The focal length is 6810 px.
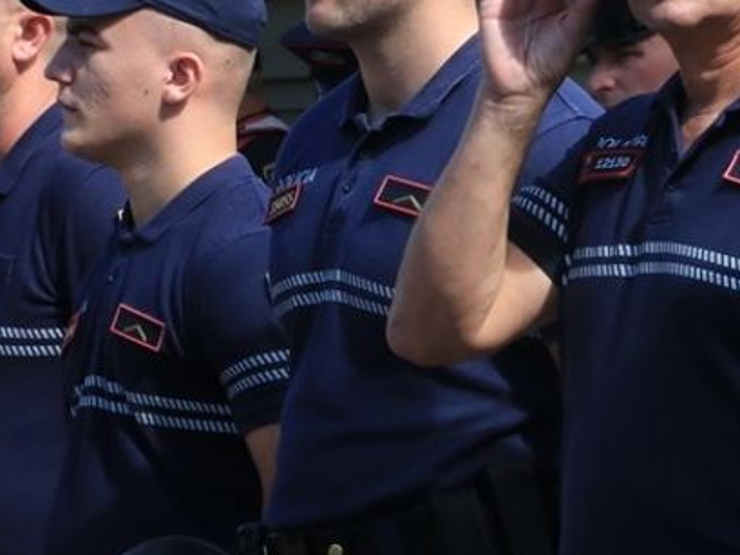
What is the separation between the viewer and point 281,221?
11.0 meters

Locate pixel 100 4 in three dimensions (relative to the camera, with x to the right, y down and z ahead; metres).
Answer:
(-0.46, -0.46, 11.57)

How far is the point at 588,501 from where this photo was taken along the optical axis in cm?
945

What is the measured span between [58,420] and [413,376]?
2006mm

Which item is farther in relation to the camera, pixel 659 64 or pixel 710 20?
pixel 659 64

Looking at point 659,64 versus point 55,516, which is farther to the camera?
point 659,64

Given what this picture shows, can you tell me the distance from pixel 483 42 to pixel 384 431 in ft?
2.36

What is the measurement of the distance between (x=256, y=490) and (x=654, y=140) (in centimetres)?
196

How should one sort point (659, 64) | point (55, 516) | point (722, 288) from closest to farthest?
point (722, 288), point (55, 516), point (659, 64)

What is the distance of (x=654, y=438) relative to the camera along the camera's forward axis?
930 centimetres

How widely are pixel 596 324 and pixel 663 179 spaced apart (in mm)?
225

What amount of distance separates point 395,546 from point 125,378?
1108mm

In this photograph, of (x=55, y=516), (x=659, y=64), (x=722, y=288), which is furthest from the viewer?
(x=659, y=64)

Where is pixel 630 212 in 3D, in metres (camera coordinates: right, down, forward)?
(0.37, -0.09, 9.62)

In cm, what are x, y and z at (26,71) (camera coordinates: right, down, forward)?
(-65, -39, 1295)

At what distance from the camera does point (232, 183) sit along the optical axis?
11.7 meters

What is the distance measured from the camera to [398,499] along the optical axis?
10357mm

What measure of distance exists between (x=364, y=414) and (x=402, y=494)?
0.14 meters

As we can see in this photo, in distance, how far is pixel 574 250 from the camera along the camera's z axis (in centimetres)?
980

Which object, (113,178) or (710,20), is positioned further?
(113,178)

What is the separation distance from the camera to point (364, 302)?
10.5 meters

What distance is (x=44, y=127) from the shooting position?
1274 cm

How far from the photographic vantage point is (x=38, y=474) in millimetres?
12254
